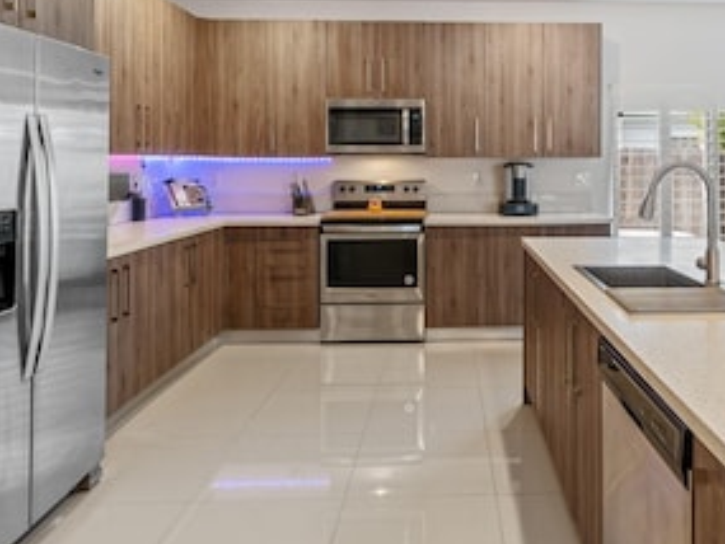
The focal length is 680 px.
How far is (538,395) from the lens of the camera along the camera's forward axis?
126 inches

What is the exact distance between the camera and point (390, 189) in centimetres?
537

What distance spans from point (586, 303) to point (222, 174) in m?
4.18

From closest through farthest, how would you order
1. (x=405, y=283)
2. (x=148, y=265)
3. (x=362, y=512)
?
(x=362, y=512) < (x=148, y=265) < (x=405, y=283)

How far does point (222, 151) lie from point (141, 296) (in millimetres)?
1746

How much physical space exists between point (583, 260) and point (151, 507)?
1886mm

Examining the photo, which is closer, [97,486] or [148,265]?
[97,486]

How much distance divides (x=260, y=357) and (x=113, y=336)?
1436mm

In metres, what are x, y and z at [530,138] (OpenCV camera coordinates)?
(1.28, -1.01, 4.94)

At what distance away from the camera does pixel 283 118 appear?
203 inches

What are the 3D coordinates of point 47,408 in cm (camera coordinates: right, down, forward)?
(-103, 43, 263)

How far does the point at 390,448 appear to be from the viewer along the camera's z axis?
10.5ft

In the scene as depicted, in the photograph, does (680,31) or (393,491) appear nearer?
(393,491)

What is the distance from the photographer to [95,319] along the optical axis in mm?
2919

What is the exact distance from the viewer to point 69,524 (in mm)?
2817

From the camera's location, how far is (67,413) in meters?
2.76

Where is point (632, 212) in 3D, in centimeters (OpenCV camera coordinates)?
(223, -49, 531)

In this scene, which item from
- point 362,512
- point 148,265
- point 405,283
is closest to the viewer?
point 362,512

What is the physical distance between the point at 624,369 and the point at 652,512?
314mm

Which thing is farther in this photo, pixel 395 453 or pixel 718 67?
pixel 718 67

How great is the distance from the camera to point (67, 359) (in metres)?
2.72

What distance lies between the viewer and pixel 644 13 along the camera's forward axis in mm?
5058

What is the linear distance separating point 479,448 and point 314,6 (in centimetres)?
369
